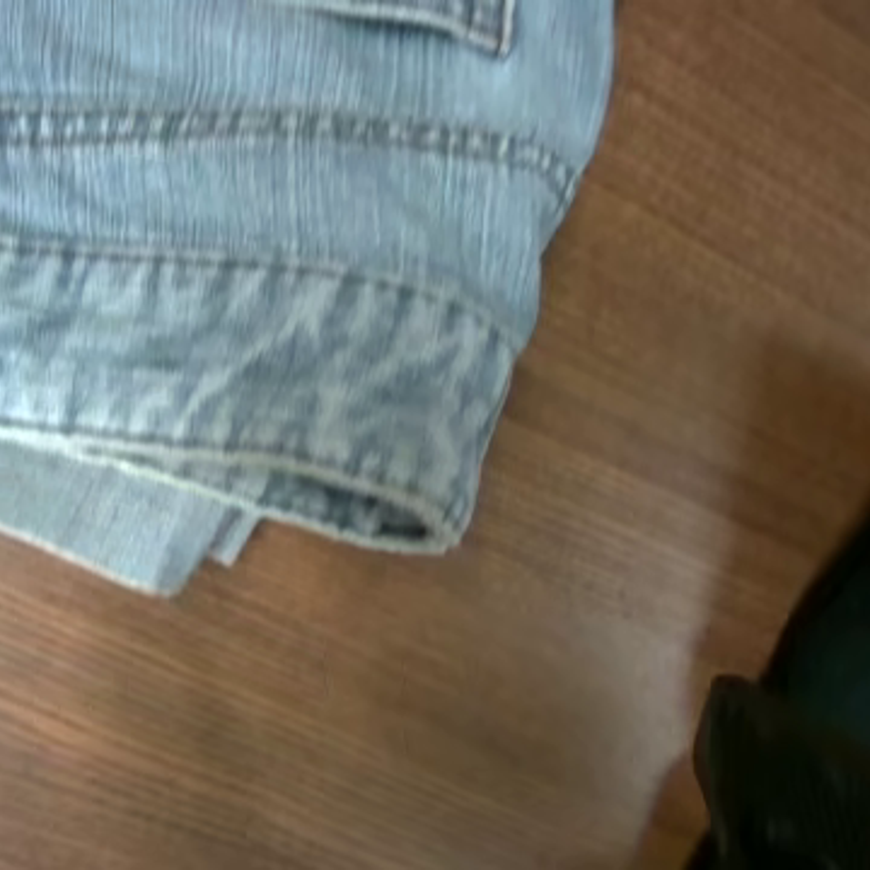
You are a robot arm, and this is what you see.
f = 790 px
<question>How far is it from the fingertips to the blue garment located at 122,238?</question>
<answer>10.0cm</answer>
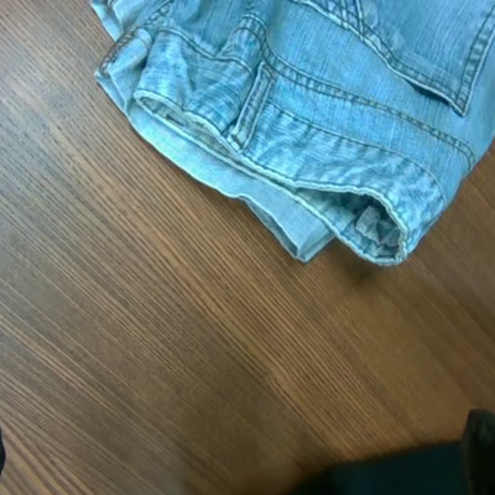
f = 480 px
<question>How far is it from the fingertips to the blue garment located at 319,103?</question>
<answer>22.3cm</answer>
